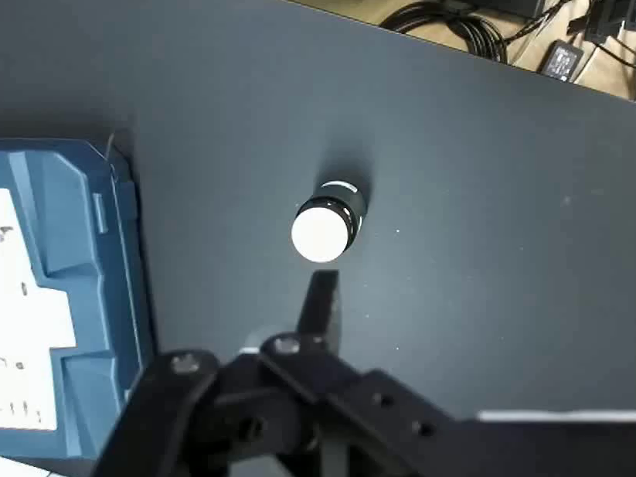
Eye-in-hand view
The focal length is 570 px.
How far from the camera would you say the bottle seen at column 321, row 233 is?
540 mm
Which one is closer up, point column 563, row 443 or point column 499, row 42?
Point column 563, row 443
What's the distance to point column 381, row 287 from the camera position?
676 mm
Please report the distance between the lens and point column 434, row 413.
88 mm
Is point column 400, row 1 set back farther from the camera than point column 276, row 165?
Yes
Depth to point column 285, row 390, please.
109 mm
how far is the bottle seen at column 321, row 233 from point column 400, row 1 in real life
918 mm
